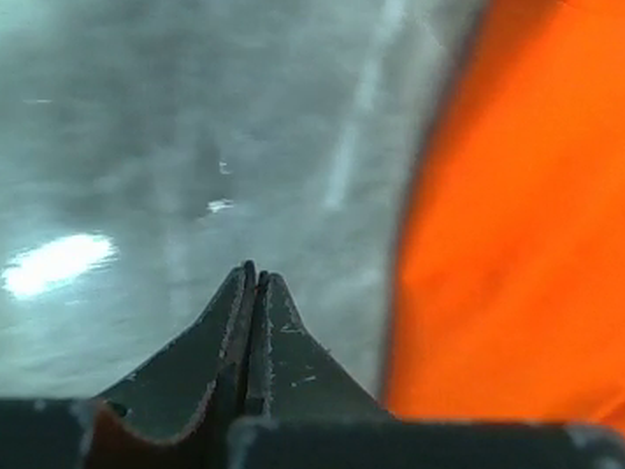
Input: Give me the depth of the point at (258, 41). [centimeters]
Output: Roughly 17.1 cm
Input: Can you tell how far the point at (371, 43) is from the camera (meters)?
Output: Roughly 0.180 m
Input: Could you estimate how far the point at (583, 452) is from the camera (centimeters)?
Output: Roughly 3.4 cm
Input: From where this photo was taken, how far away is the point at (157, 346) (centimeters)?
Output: Roughly 19.7 cm
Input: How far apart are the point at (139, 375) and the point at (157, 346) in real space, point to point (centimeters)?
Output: Roughly 11.1 cm
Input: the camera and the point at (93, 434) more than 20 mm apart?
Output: Yes
